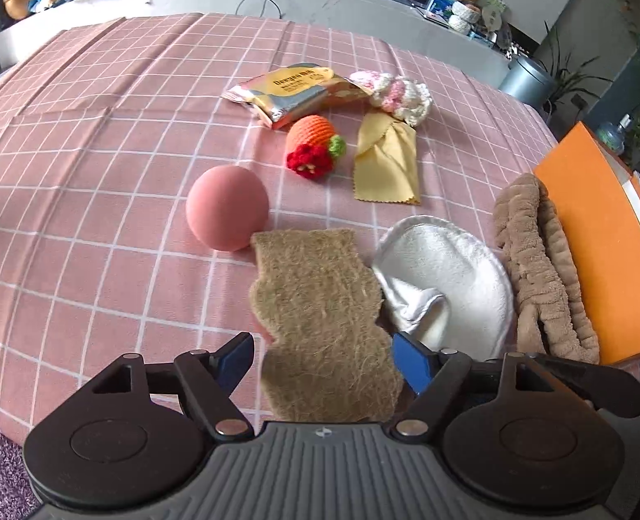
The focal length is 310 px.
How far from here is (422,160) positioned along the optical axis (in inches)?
11.58

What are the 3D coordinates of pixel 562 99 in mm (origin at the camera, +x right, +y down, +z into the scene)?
(1714, -1156, 1434)

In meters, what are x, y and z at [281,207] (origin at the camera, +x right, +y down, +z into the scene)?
(-0.029, -0.039, 0.227)

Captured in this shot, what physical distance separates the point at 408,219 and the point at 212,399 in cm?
20.2

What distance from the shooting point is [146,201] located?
204 millimetres

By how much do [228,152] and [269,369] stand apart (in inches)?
7.25

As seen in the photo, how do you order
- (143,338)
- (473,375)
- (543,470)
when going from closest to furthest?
(543,470) < (473,375) < (143,338)

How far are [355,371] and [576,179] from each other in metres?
0.370

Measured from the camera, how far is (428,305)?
17.7 centimetres

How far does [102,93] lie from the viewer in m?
0.251

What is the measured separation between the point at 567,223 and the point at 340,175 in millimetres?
299

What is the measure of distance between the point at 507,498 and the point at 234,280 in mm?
184

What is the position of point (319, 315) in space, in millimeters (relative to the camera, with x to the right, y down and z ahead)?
(0, 30, 161)

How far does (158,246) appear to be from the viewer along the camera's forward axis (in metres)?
0.191

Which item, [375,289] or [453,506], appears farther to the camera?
[375,289]

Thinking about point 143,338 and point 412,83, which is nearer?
point 143,338

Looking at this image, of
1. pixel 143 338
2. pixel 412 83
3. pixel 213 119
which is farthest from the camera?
pixel 412 83

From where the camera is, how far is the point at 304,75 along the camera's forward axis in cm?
26.9

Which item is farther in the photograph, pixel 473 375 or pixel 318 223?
pixel 318 223

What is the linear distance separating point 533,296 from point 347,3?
141.3 cm

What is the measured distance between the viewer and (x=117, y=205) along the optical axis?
0.197 m

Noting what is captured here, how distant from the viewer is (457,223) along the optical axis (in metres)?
0.264

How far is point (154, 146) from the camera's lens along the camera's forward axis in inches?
9.03
